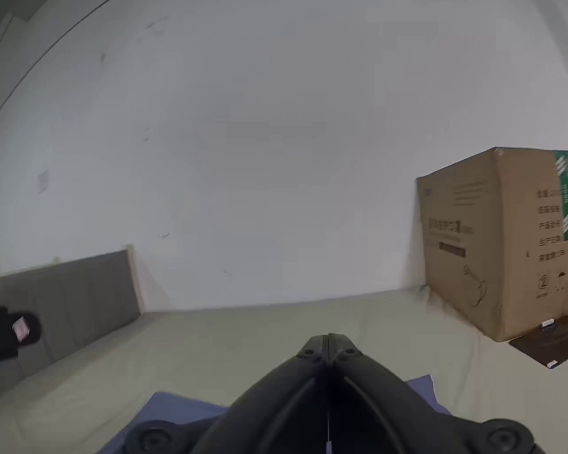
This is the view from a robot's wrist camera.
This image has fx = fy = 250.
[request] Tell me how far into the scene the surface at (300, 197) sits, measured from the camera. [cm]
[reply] 111.5 cm.
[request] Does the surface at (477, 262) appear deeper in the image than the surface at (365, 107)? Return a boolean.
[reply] False
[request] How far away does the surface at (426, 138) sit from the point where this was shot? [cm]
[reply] 99.4 cm.
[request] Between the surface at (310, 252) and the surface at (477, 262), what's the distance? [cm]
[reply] 69.9 cm.
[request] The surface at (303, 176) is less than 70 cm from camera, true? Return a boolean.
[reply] False
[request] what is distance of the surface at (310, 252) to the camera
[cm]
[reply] 111.5 cm.
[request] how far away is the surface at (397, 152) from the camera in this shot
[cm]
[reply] 102.6 cm.
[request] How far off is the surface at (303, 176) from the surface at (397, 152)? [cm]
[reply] 44.5 cm.
